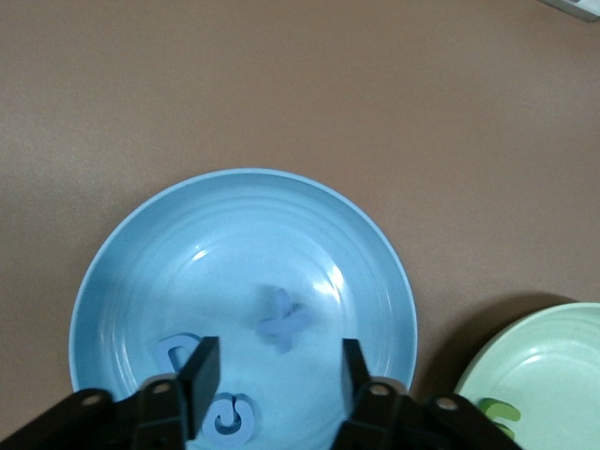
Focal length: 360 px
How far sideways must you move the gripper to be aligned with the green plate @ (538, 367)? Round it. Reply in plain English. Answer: My estimate is 17 centimeters to the right.
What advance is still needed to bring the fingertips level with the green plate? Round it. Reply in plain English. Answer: 8 centimeters forward.
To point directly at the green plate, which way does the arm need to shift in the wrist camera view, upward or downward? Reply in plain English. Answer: It has to go down to point at the green plate.
